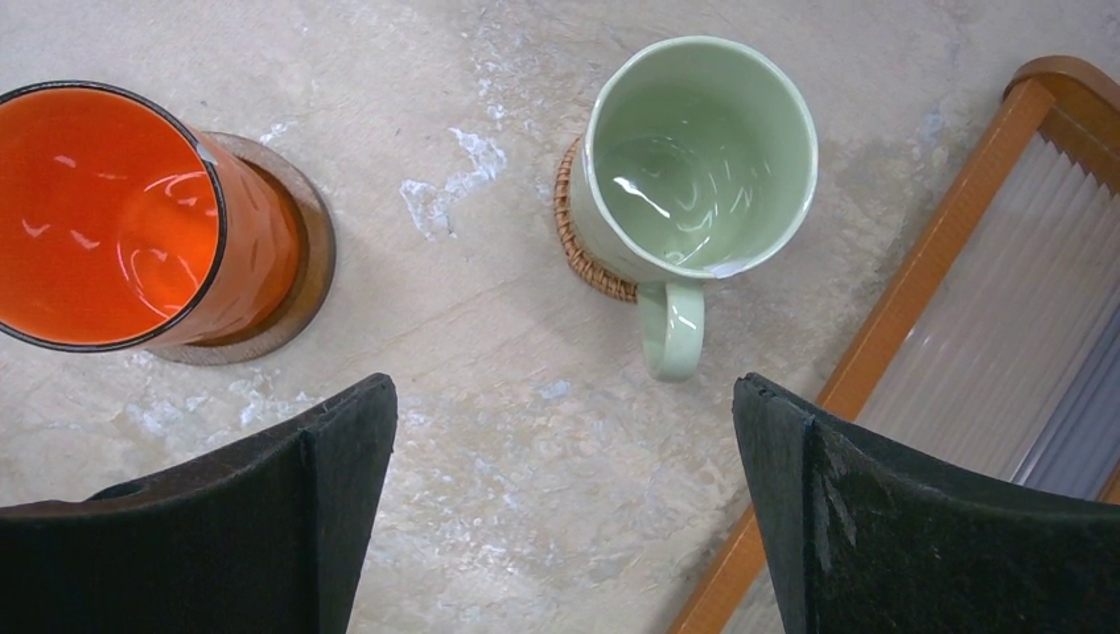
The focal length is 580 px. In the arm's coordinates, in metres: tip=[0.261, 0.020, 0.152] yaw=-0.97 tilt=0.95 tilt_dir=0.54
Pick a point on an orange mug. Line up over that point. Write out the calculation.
Orange mug: at (149, 231)
Where the gripper would land: (542, 371)
Gap right in the image ≈ -0.178 m
Gap up in the image ≈ 0.064 m
Image right, in the arm's axes = (cos(yaw), sin(yaw)) = (cos(-0.97), sin(-0.97)) = (0.565, -0.825)
Image up, in the arm's axes = (-sin(yaw), cos(yaw)) = (0.825, 0.565)
Move = gap right × image right + gap up × image up = -0.178 × (0.565, -0.825) + 0.064 × (0.825, 0.565) = (-0.048, 0.183) m
Target = tip + move = (0.261, 0.020) + (-0.048, 0.183) = (0.213, 0.203) m
Length of the move = √((-0.048)² + 0.183²) = 0.189 m
Lined up before moving (within 0.02 m)? 0.189 ≥ 0.02, so no
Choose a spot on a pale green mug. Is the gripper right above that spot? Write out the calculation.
Pale green mug: at (694, 171)
Where the gripper would land: (542, 371)
Gap right in the image ≈ 0.076 m
Gap up in the image ≈ 0.101 m
Image right, in the arm's axes = (cos(yaw), sin(yaw)) = (cos(-0.97), sin(-0.97)) = (0.565, -0.825)
Image up, in the arm's axes = (-sin(yaw), cos(yaw)) = (0.825, 0.565)
Move = gap right × image right + gap up × image up = 0.076 × (0.565, -0.825) + 0.101 × (0.825, 0.565) = (0.126, -0.006) m
Target = tip + move = (0.261, 0.020) + (0.126, -0.006) = (0.387, 0.014) m
Length of the move = √(0.126² + (-0.006)²) = 0.126 m
Lined up (within 0.02 m)? 0.126 ≥ 0.02, so no
